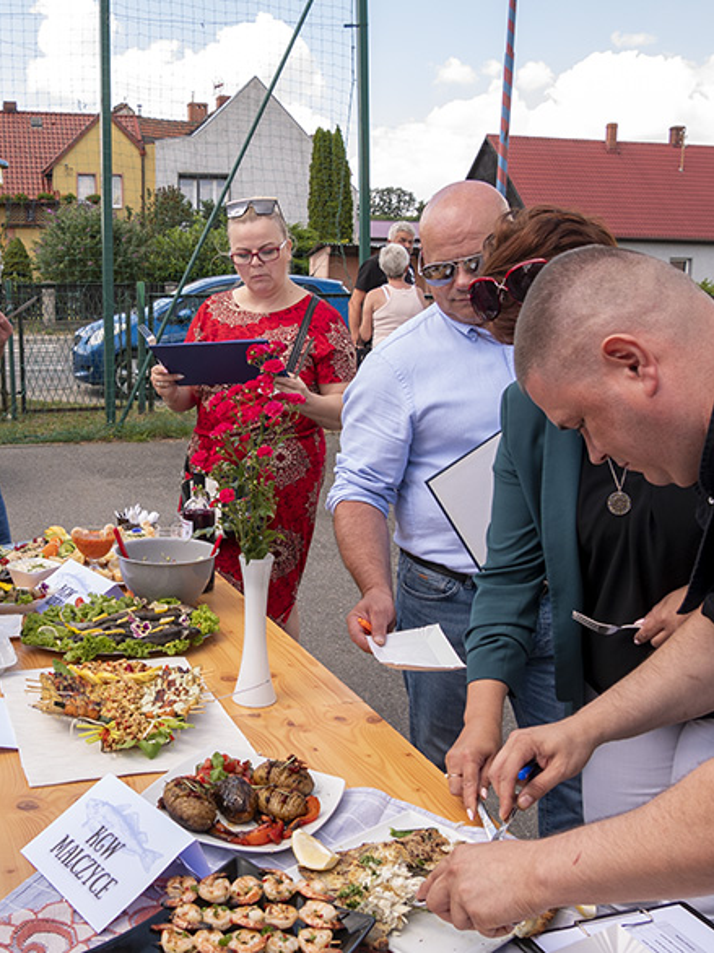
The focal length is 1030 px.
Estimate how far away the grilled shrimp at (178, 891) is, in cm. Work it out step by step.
Opposite edges: (164, 891), (198, 891)
Real span ≈ 3.8 cm
Span in pixels = 198 − 164 = 34 px
Distance = focal length × real span ÷ span in pixels = 1030 × 3.8 ÷ 34 = 115.1 cm
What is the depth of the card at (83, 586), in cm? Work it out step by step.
Opposite edges: (37, 608), (120, 590)
Real span ≈ 18.1 cm
Span in pixels = √((120 − 37)² + (608 − 590)²) = 85 px
Distance = focal length × real span ÷ span in pixels = 1030 × 18.1 ÷ 85 = 219.3 cm
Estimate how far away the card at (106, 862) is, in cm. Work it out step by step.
Opposite edges: (59, 893), (152, 804)
Real span ≈ 16.1 cm
Span in pixels = √((152 − 59)² + (893 − 804)²) = 129 px
Distance = focal length × real span ÷ span in pixels = 1030 × 16.1 ÷ 129 = 128.6 cm
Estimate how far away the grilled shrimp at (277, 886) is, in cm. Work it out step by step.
Opposite edges: (262, 887), (296, 887)
Real span ≈ 4.0 cm
Span in pixels = 296 − 262 = 34 px
Distance = focal length × real span ÷ span in pixels = 1030 × 4.0 ÷ 34 = 121.2 cm
